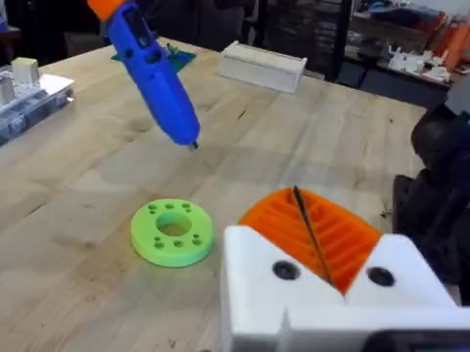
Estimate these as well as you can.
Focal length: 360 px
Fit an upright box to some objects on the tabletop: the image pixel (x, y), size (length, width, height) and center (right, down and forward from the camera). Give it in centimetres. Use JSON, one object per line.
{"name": "green ring", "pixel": [153, 245], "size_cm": [8.3, 8.2, 2.2], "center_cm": [-6.7, 6.2, 37.3]}

